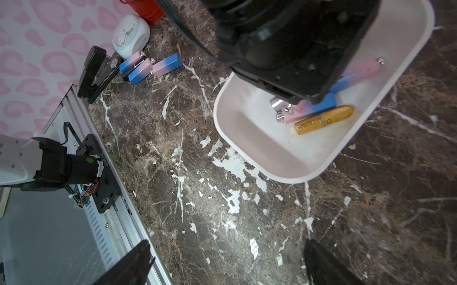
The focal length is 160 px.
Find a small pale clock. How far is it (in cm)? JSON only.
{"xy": [132, 32], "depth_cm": 39.5}
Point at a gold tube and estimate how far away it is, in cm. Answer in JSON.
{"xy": [315, 123], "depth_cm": 22.6}
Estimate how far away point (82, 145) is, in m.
0.43
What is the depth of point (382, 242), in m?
0.19
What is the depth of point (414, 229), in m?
0.19
